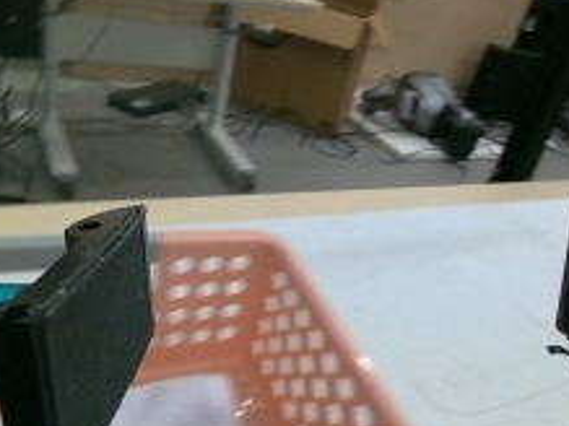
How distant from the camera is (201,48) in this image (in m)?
2.071

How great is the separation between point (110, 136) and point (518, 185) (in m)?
1.639

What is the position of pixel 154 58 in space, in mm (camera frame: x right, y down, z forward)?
(-467, -558, 2049)

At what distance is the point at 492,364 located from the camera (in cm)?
38.1

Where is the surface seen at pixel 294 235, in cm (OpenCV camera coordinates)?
(0.9, 1.9, 47.6)

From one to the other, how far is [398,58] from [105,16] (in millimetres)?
1719

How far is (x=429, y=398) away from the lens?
0.341m

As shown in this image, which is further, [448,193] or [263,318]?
[448,193]

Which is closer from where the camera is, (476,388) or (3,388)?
(3,388)

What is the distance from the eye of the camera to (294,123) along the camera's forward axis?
2.568 meters

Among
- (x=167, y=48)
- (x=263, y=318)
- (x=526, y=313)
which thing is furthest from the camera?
(x=167, y=48)

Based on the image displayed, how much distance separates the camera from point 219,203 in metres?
0.520

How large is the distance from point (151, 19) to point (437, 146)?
1.388 metres

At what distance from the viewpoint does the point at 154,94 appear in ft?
7.881

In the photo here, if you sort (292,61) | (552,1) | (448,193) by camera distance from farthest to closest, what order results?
(552,1), (292,61), (448,193)

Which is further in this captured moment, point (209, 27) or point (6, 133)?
point (209, 27)

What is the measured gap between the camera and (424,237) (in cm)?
52.1

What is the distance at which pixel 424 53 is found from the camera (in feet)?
10.453

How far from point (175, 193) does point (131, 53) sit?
0.588 metres

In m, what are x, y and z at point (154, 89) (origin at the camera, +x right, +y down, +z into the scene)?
(-0.561, -0.535, 2.461)

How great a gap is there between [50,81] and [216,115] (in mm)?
594

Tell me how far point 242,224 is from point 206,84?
2088 millimetres

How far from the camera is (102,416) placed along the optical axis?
0.264 ft
